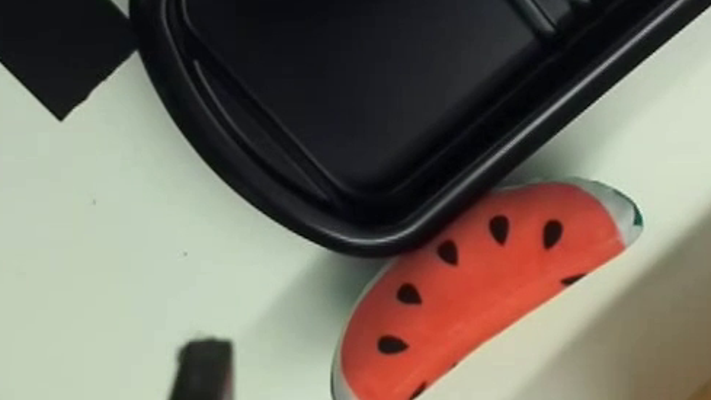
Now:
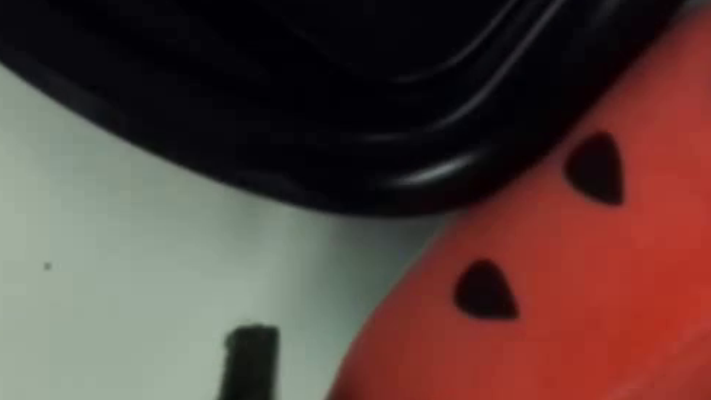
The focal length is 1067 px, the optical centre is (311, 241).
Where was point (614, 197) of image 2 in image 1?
[454, 262]
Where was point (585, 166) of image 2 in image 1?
[444, 251]
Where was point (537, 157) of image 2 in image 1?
[422, 241]
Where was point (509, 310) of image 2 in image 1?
[418, 300]
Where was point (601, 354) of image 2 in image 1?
[445, 314]
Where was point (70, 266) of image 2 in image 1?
[196, 254]
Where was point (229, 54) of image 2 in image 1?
[307, 182]
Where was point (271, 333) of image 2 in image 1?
on the gripper
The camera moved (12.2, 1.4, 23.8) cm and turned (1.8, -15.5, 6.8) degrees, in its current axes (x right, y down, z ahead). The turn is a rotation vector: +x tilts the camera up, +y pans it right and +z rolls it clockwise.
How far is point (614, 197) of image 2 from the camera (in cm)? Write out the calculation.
Same point in image 1: (454, 262)
Lens distortion: small
Corrected for the turn = (454, 262) rotated by (-1.8, 15.5, -6.8) degrees = (770, 262)
Parallax in x = 770 − 614 = 156 px
Pixels from centre = 770 − 311 = 459 px
Depth = (focal length × move right − pixels from centre × move ahead) / parallax = (1067 × 12.2 − 459 × 23.8) / 156 = (13017.4 − 10924.2) / 156 = 2093.2 / 156 = 13.4 cm
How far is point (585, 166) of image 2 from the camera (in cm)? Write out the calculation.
Same point in image 1: (444, 251)
Lens distortion: small
Corrected for the turn = (444, 251) rotated by (-1.8, 15.5, -6.8) degrees = (757, 252)
Parallax in x = 757 − 585 = 172 px
Pixels from centre = 757 − 311 = 446 px
Depth = (focal length × move right − pixels from centre × move ahead) / parallax = (1067 × 12.2 − 446 × 23.8) / 172 = (13017.4 − 10614.8) / 172 = 2402.6 / 172 = 14.0 cm
